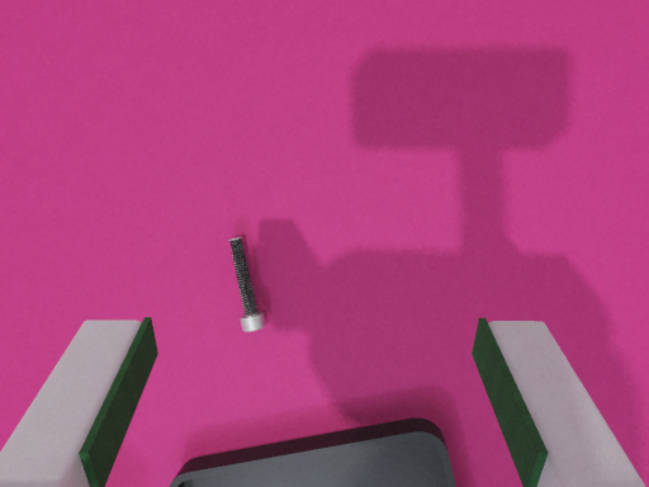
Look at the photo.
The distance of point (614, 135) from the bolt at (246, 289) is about 148 mm.
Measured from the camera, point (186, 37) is 197 mm away.
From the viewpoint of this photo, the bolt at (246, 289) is 199 mm away.
